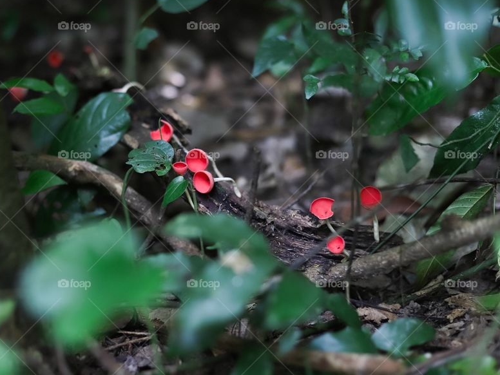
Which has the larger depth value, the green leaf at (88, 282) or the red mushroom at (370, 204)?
the red mushroom
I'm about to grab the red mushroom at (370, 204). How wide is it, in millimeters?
17 mm
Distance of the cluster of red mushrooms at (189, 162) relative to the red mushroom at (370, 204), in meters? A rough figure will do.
0.17 m
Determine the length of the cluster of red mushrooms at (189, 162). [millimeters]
74 mm
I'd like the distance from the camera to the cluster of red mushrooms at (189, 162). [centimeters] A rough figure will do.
74 cm
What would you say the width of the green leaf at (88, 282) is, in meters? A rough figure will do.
0.07 m
